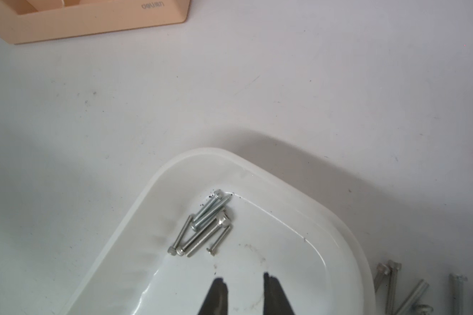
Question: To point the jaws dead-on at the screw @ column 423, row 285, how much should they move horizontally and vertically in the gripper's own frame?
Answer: right by 132mm, down by 68mm

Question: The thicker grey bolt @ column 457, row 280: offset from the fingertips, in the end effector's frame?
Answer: right by 153mm, down by 63mm, forward by 53mm

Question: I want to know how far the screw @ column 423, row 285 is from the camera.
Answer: 173mm

